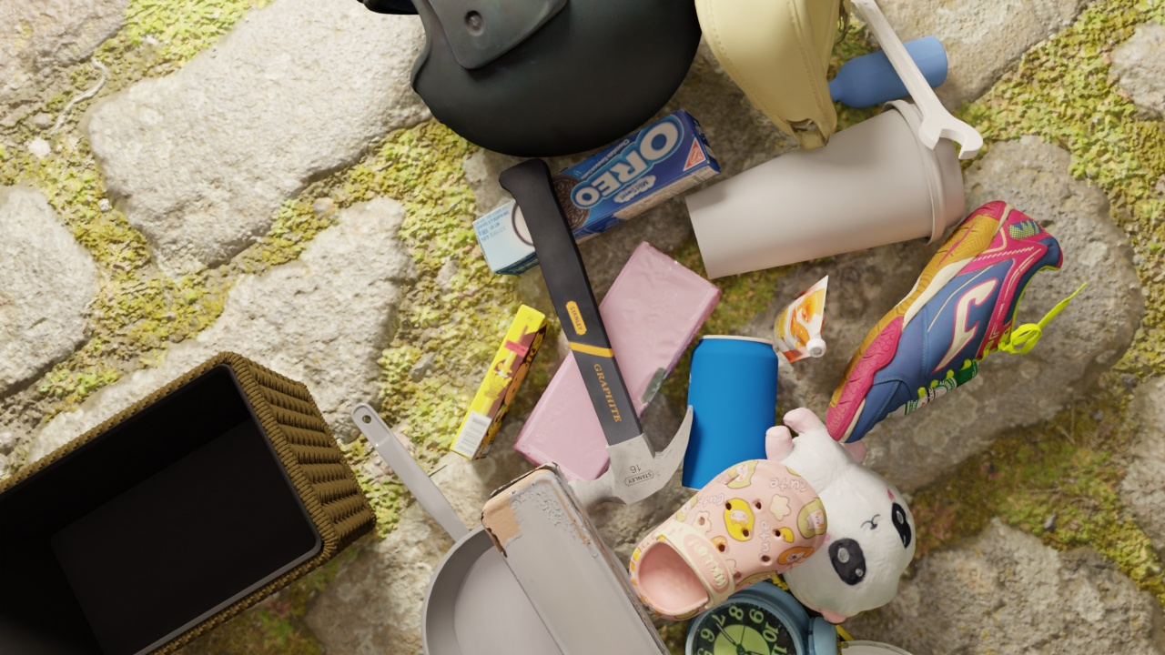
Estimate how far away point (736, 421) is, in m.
0.719
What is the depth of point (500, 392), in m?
0.772
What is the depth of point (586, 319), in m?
0.718
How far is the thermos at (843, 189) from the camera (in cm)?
75.7
